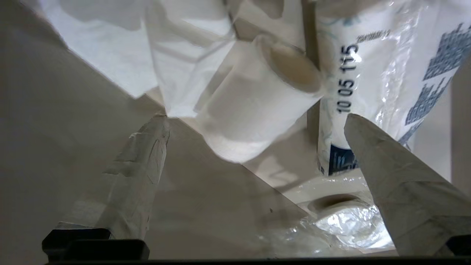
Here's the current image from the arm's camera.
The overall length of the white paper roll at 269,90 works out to 109 mm.
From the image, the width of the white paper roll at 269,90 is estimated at 65 mm.
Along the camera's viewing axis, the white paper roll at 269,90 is 162 mm out.
